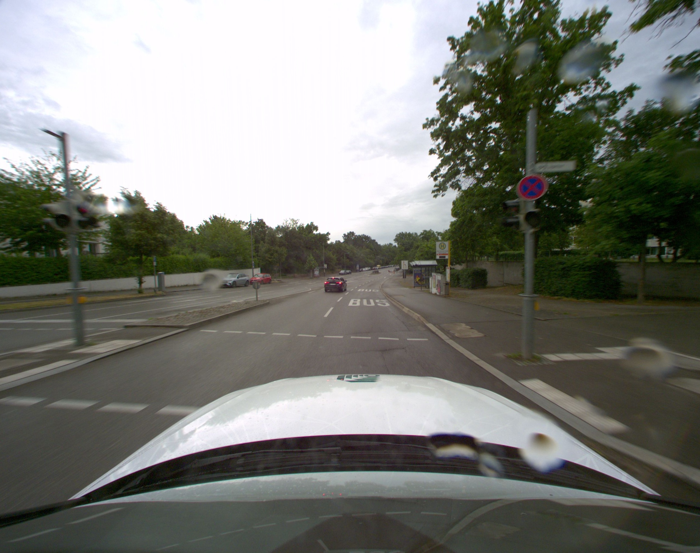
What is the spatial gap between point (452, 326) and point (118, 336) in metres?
8.30

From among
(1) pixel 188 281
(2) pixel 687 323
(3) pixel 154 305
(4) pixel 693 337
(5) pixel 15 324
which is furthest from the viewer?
(1) pixel 188 281

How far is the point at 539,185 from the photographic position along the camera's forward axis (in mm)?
4357

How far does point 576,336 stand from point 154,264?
33.5 metres

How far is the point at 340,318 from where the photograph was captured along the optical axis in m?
9.10

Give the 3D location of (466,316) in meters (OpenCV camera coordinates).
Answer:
(3.63, 1.33, 8.53)

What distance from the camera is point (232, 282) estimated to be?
2965 centimetres

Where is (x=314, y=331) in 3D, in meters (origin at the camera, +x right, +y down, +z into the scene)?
(-1.07, 1.50, 6.96)

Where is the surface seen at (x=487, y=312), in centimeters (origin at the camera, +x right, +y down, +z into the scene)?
(465, 129, 922)

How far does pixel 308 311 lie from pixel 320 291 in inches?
533

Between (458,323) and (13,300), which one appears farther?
(13,300)

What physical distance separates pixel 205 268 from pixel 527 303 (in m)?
36.6

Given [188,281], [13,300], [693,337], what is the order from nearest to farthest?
1. [693,337]
2. [13,300]
3. [188,281]

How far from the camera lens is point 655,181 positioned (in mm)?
8161

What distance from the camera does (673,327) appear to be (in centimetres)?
583

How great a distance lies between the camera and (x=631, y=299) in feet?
33.0

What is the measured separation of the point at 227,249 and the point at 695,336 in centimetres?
4836

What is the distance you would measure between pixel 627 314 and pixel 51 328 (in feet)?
54.2

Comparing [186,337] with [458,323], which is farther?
[458,323]

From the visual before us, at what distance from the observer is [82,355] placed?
4654 millimetres

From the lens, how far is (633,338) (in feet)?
17.2

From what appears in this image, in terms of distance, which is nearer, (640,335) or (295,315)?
(640,335)

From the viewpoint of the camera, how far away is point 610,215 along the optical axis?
9.34 metres
